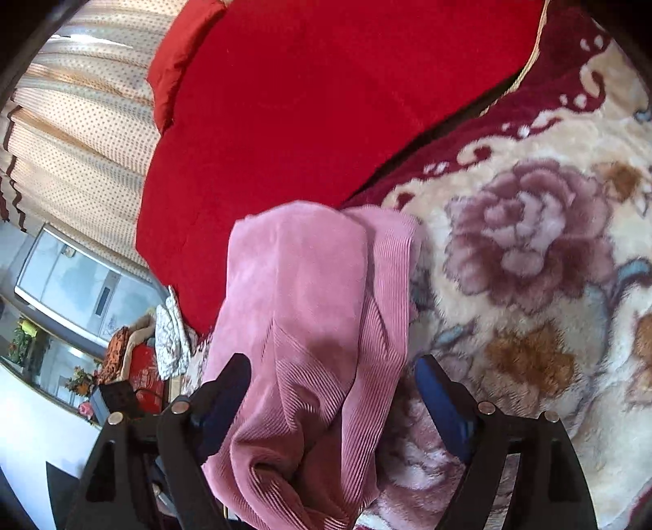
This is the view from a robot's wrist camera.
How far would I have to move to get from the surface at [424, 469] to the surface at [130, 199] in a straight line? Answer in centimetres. 137.1
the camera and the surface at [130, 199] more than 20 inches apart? Yes
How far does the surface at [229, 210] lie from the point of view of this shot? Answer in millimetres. 522
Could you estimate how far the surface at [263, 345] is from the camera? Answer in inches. 7.0
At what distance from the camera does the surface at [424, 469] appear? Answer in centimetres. 11.7
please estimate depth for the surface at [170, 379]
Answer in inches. 34.9
